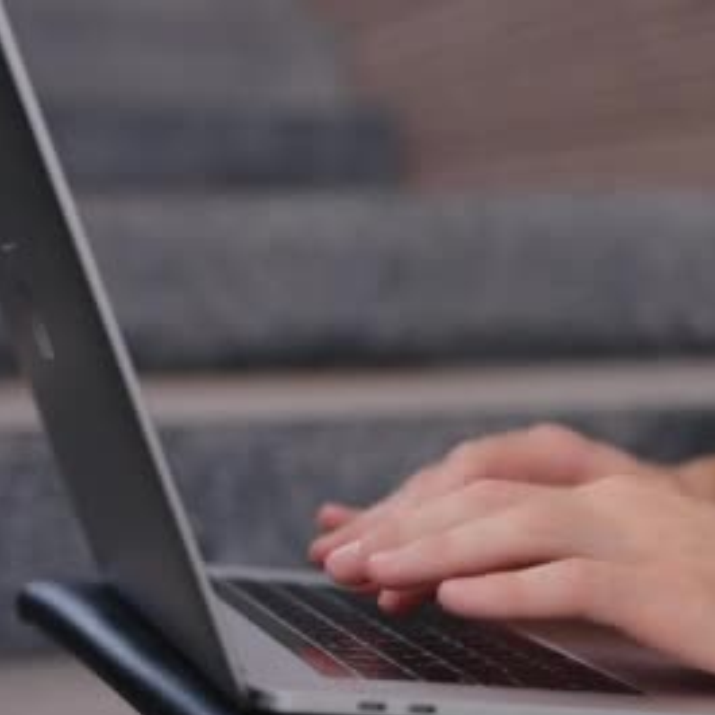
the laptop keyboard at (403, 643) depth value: 34.1 inches
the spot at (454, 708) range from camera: 29.9 inches
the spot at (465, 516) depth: 34.0 inches
